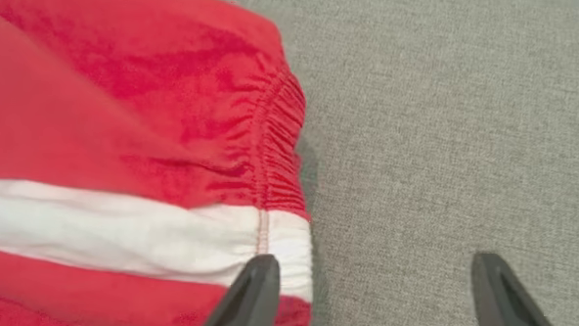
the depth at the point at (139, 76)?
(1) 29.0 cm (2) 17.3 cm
(2)

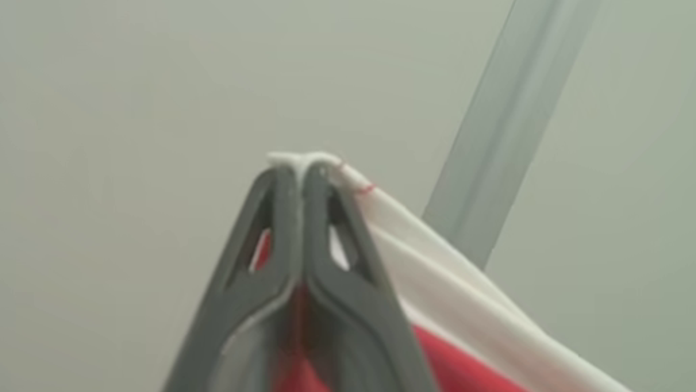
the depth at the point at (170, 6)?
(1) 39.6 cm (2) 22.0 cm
(1)

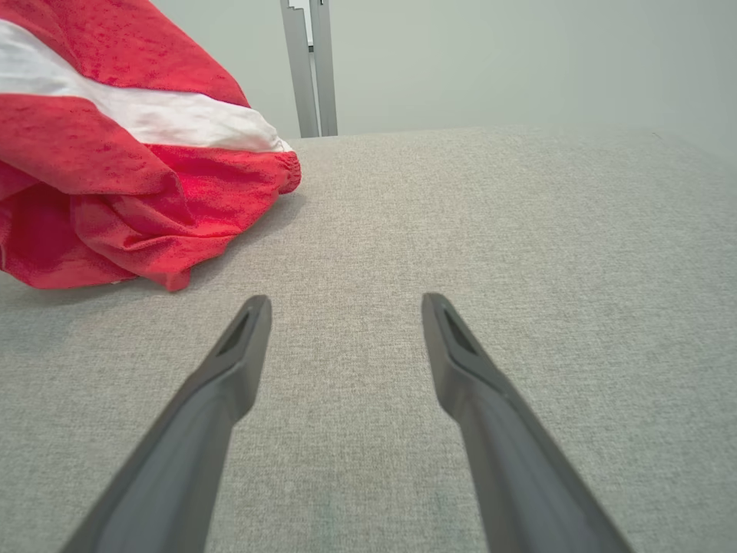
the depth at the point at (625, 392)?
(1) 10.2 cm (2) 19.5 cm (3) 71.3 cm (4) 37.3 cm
(2)

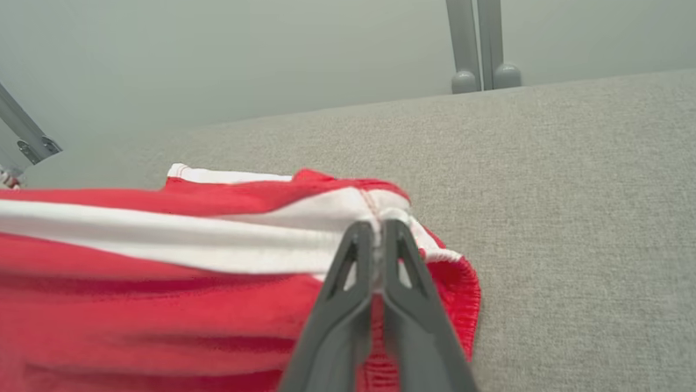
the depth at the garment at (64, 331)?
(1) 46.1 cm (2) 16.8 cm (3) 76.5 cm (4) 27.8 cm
(2)

